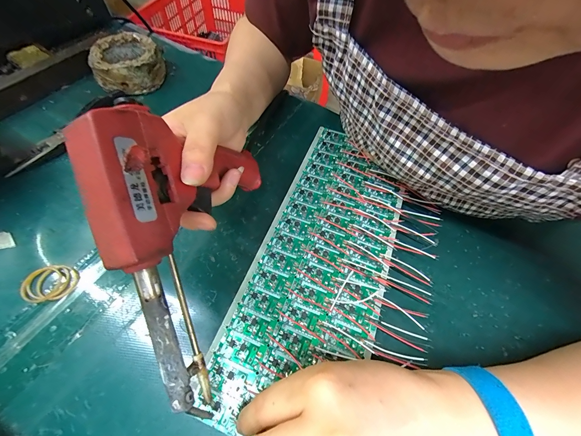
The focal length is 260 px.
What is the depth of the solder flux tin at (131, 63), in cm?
35.9
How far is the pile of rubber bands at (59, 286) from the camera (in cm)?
21.7
